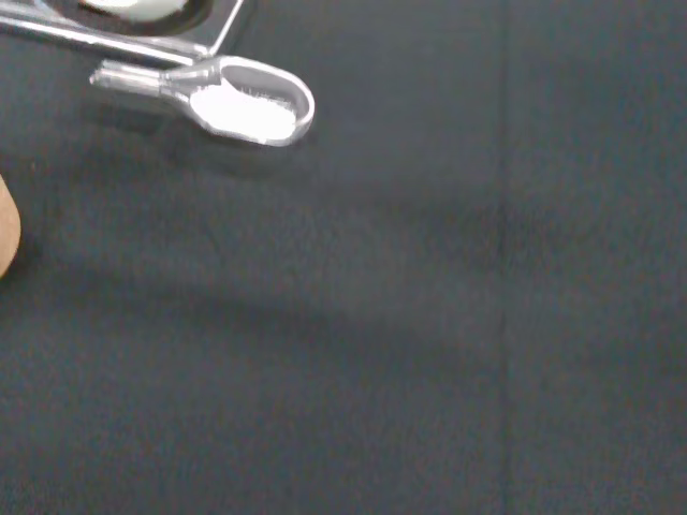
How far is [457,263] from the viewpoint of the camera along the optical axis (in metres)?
0.292

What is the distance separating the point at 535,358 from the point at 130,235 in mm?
177

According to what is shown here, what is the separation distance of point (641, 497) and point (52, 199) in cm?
26.4

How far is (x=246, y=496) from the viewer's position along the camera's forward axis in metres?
0.226

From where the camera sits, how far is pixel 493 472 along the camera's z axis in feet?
0.793

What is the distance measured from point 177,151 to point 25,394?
0.127m

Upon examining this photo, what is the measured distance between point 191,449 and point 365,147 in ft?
0.544

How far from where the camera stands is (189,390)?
0.802ft

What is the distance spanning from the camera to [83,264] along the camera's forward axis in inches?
10.58

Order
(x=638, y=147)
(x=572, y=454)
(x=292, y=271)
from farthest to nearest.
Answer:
(x=638, y=147)
(x=292, y=271)
(x=572, y=454)

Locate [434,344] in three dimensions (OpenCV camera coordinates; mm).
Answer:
(36, 35, 268)

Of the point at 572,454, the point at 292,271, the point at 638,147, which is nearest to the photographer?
the point at 572,454

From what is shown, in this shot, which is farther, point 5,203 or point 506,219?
point 506,219

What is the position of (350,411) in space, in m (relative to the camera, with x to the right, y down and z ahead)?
(0.001, 0.058, 0.248)

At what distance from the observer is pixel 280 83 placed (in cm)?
31.8

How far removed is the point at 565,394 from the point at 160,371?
0.518ft

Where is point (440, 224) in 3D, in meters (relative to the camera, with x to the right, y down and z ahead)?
(0.044, -0.016, 0.303)

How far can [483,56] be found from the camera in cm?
37.4

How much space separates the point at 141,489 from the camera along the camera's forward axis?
22.3 cm

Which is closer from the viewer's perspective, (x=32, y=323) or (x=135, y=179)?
(x=32, y=323)

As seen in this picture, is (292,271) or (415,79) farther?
(415,79)

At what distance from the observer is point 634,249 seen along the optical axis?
309 millimetres

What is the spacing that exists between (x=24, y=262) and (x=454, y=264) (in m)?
0.179
